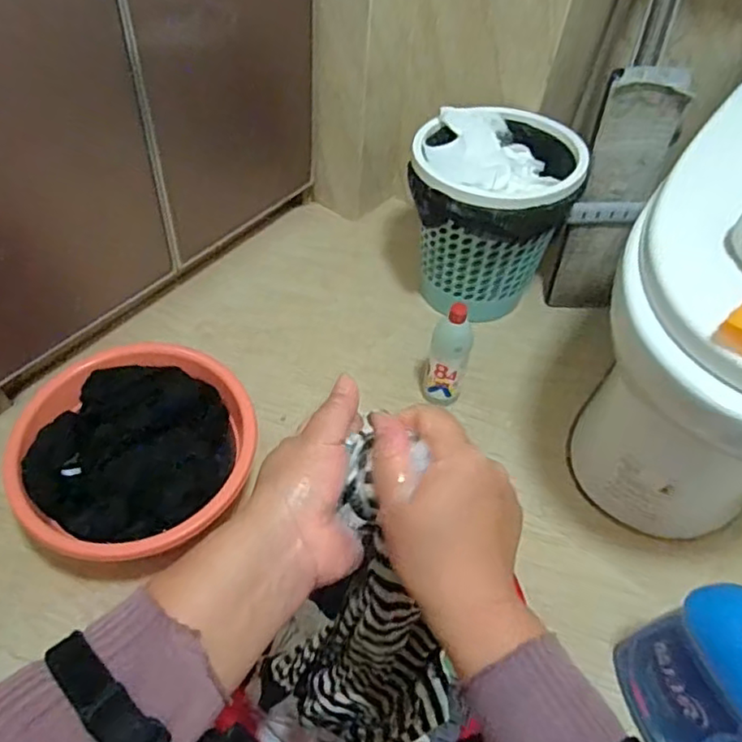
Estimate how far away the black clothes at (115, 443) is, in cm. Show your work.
Endpoints: (20, 460), (234, 459)
Real size ≈ 30.8 cm
Size in the image = √((234 - 20)² + (460 - 459)²) = 214 px
Focal length ≈ 630 px
Depth = focal length × real size / size in the image = 630 × 30.8 / 214 = 90.7 cm
